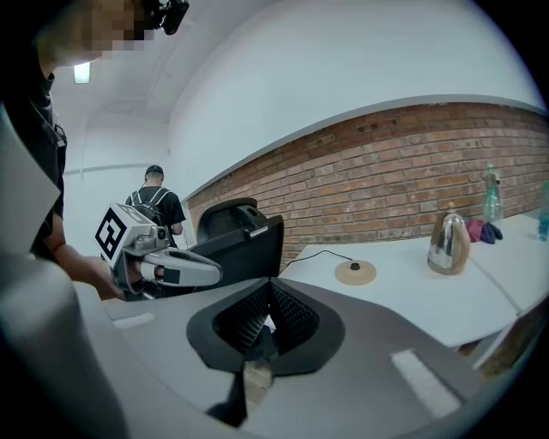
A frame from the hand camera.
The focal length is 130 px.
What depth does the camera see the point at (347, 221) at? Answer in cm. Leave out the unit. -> 69.9
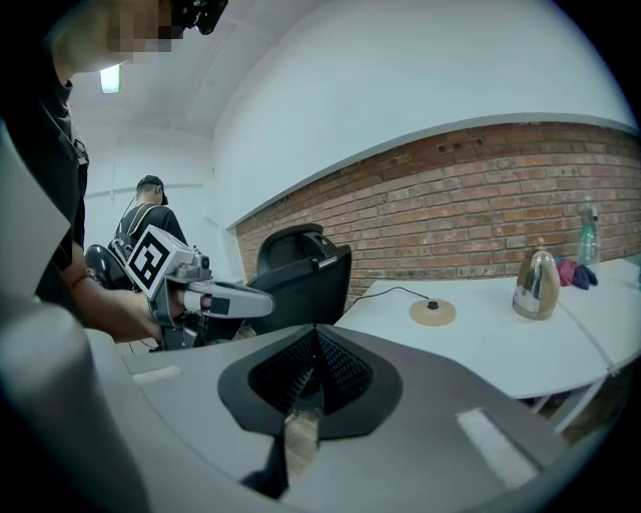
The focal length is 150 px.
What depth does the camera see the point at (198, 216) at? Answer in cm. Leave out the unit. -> 175.8
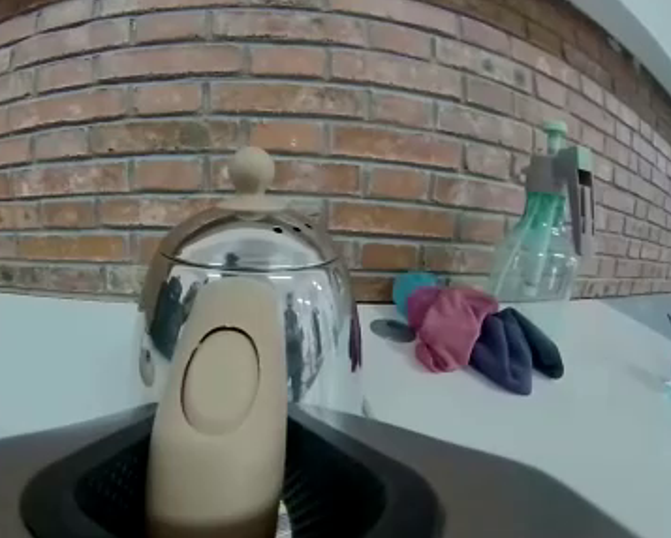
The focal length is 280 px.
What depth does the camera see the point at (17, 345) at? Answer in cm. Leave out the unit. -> 21.7
